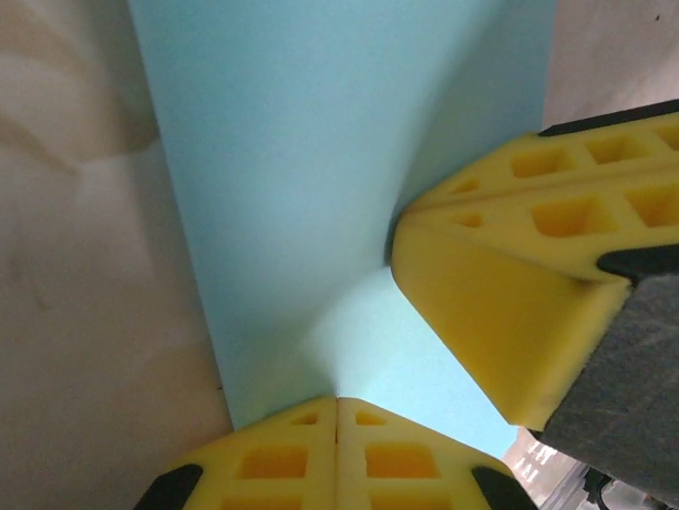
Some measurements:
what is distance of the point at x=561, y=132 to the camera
Approximately 8.9 cm.

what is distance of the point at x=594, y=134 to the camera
Approximately 8.4 cm.

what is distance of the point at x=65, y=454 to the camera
Approximately 5.8 cm.

